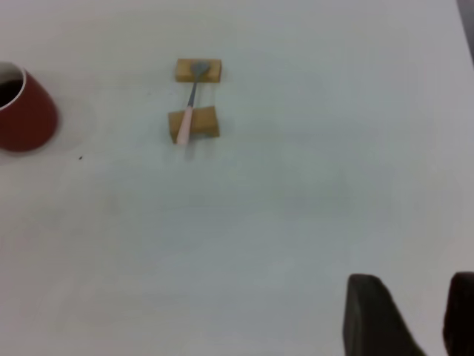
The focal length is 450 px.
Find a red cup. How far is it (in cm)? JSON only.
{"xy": [28, 113], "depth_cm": 55.8}
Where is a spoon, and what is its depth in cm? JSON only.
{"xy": [200, 68], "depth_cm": 62.7}
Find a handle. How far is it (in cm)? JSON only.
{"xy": [183, 135], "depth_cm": 56.4}
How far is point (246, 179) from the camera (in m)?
0.565
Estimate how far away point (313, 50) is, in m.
0.655
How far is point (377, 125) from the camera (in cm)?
59.2
